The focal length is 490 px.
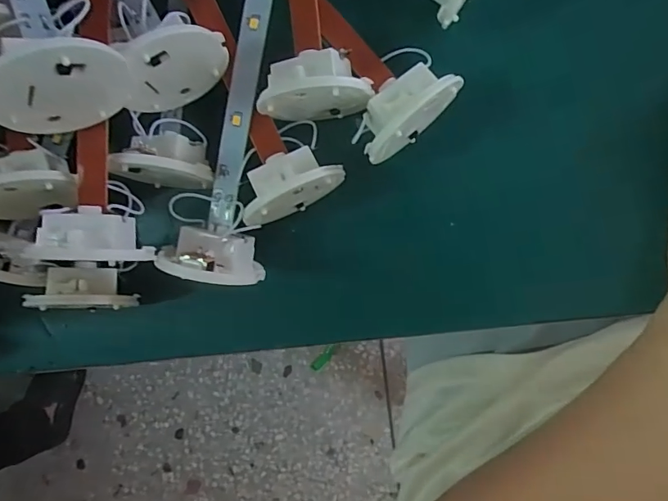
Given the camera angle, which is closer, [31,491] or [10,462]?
[10,462]

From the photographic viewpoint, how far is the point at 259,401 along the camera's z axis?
3.214 ft

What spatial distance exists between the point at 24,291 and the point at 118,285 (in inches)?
1.28

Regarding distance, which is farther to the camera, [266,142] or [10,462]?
[10,462]

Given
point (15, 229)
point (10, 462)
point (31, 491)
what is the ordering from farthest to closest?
point (31, 491), point (10, 462), point (15, 229)

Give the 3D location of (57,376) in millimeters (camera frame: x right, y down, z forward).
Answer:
(-535, 245, 943)

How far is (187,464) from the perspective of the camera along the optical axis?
1.01 m

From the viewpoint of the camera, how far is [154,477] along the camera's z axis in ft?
3.36

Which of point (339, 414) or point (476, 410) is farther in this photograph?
point (339, 414)

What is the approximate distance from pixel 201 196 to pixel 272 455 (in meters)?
0.92

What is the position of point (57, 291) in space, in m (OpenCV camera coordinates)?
(-0.097, 0.014, 0.171)

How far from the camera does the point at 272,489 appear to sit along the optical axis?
3.214 ft

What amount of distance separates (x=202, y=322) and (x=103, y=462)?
1104mm

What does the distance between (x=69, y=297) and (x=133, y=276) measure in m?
0.03

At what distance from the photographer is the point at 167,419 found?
1001 mm

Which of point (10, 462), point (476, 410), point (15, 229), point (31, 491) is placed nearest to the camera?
point (15, 229)

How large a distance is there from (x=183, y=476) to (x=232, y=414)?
6.63 inches

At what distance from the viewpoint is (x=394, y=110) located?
151 mm

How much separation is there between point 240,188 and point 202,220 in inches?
0.73

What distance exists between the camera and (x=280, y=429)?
973mm

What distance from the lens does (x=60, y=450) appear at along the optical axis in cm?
100.0

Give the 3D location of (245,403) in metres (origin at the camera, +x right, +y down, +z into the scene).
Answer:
(-0.176, 0.308, 0.978)

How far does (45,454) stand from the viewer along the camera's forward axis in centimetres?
97.0
